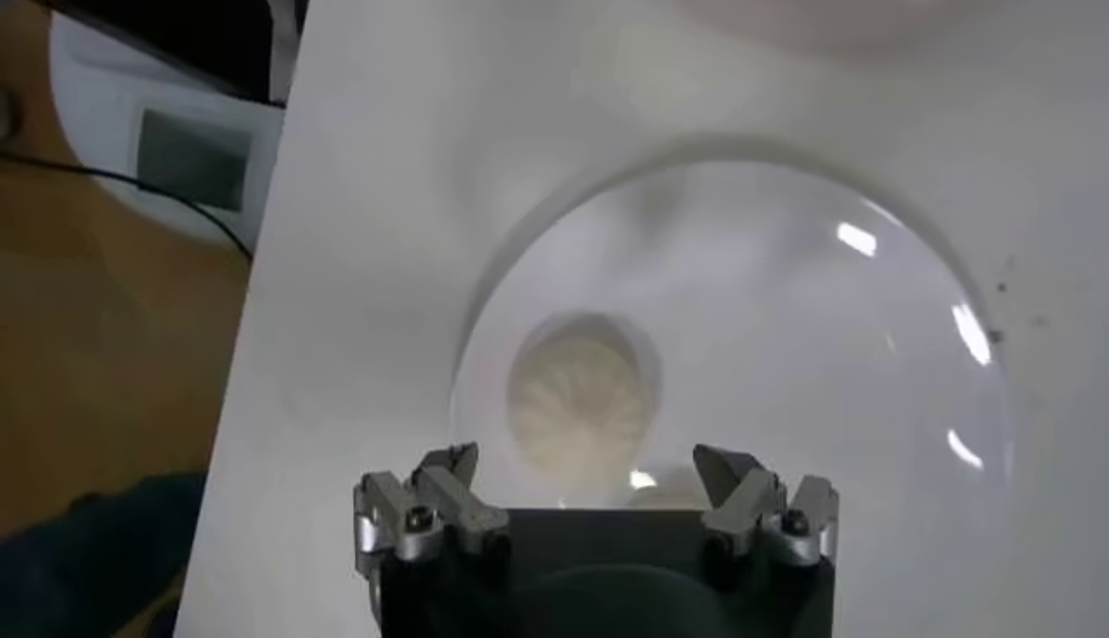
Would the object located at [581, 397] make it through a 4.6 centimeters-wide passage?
No.
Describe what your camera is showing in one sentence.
My gripper is above a shiny white plate holding a round, pale, pleated item on a white table, with a brown floor, a black cable and a white object with a grey panel off to the left.
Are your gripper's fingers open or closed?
Open, spread apart
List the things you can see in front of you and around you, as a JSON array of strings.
["gripper", "white plate", "round pale pleated item", "white table", "black cable", "white object with a grey panel", "brown floor", "dark fabric"]
